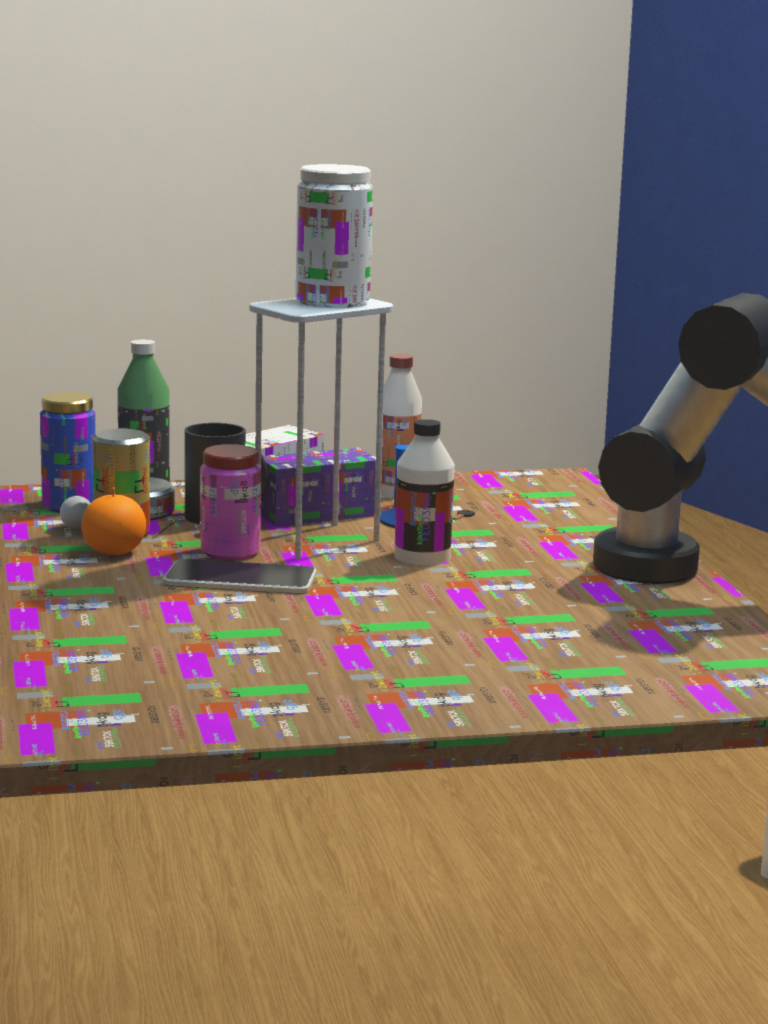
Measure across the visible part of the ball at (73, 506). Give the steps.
True span: about 3.7 cm
Edge pixels: (68, 526), (77, 496)
Span in the image = sqrt((77 - 68)^2 + (526 - 496)^2) = 31 px
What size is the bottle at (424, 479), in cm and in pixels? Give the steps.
True span: about 16.6 cm
Edge pixels: (422, 564), (427, 419)
Span in the image = sqrt((427 - 422)^2 + (564 - 419)^2) = 145 px
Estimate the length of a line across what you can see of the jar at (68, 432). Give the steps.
True span: about 12.8 cm
Edge pixels: (68, 392), (68, 497)
Span in the image = 497 - 392 = 105 px
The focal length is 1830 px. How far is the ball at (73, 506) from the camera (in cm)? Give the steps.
Distance = focal length * true span / span in the image = 1830 * 3.7 / 31 = 218.4 cm
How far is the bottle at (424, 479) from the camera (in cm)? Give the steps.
Distance = focal length * true span / span in the image = 1830 * 16.6 / 145 = 209.5 cm
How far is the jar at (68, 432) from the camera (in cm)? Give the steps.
Distance = focal length * true span / span in the image = 1830 * 12.8 / 105 = 223.1 cm
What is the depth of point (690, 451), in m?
2.027
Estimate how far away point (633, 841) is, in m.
3.385
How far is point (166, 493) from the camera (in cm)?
223.4
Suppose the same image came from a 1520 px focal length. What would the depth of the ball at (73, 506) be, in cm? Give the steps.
Distance = focal length * true span / span in the image = 1520 * 3.7 / 31 = 181.4 cm
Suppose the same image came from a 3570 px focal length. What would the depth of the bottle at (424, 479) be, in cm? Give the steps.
Distance = focal length * true span / span in the image = 3570 * 16.6 / 145 = 408.7 cm
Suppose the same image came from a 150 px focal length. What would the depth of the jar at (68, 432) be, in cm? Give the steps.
Distance = focal length * true span / span in the image = 150 * 12.8 / 105 = 18.3 cm
